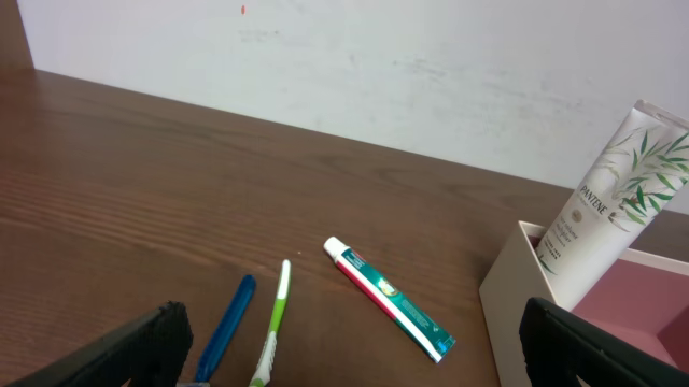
> My fingers vs the toothpaste tube @ x=429, y=334: how far apart, left to right in m?
Right: 0.067 meters
> does the gripper need to shift left to line up with the white cap @ x=334, y=246
Reply YES or NO.
YES
> After a 0.1 meters push forward along its pointing axis, is the end effector still shy of the toothpaste tube @ x=429, y=334? Reply YES or NO.
YES
> The toothpaste tube @ x=429, y=334 relative to the end effector axis, up/down, as seen from the wrist camera in m?
Down: 0.157 meters
